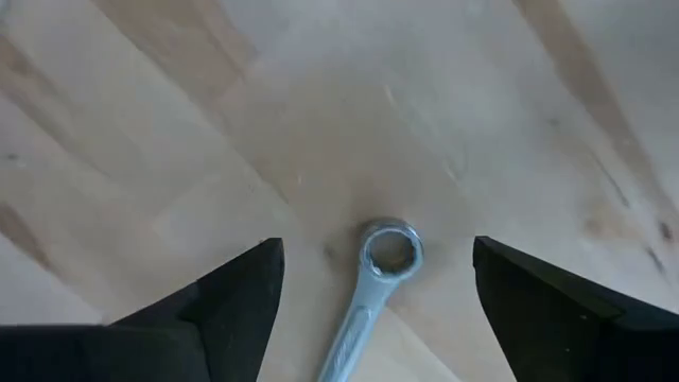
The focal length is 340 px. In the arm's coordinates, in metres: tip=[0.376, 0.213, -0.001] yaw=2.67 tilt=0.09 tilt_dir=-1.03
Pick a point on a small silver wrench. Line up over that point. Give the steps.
Small silver wrench: at (371, 292)
Where the gripper would land: (378, 238)
Gap right in the picture ≈ -0.002 m
Gap up in the picture ≈ -0.020 m
Picture right, in the arm's axes = (cos(yaw), sin(yaw)) = (cos(2.67), sin(2.67)) = (-0.891, 0.454)
Picture up, in the arm's axes = (-sin(yaw), cos(yaw)) = (-0.454, -0.891)
Move = gap right × picture right + gap up × picture up = -0.002 × (-0.891, 0.454) + (-0.020) × (-0.454, -0.891) = (0.011, 0.017) m
New position = tip + move = (0.376, 0.213) + (0.011, 0.017) = (0.387, 0.230) m
Length of the move = √(0.011² + 0.017²) = 0.02025 m
Lined up before the move (within 0.02 m)? 0.02025 ≥ 0.02, so no
